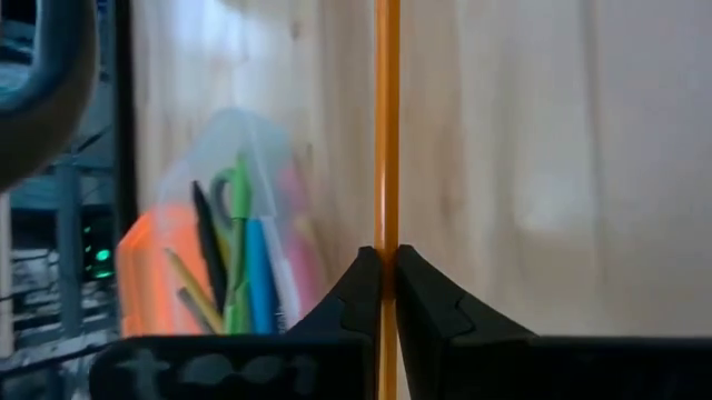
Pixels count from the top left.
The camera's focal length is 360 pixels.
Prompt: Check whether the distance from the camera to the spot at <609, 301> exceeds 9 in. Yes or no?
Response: No.

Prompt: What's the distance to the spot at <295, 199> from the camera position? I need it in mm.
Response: That's 195 mm.

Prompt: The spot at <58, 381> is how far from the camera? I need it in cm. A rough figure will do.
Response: Depth: 270 cm.

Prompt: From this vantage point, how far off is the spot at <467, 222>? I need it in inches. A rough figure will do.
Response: I'd estimate 6 in.

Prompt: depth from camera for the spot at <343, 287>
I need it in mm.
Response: The camera is 78 mm from the spot at <343, 287>.

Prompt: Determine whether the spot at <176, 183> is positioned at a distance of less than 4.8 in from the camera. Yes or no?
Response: No.

